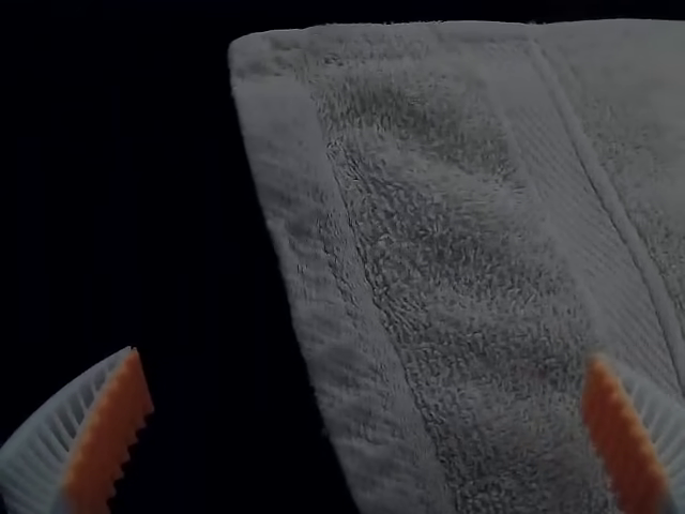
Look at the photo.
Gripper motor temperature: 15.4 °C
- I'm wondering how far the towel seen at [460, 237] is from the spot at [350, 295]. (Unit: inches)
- 1.2 inches
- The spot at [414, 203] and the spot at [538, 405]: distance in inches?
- 2.1 inches
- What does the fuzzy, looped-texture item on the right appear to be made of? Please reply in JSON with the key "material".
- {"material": "terry cloth fabric"}
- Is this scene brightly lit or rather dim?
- Rather dim
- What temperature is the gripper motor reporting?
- 15.4 °C
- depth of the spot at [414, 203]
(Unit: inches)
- 5.4 inches
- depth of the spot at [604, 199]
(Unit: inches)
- 5.7 inches
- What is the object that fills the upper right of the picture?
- A grey towel
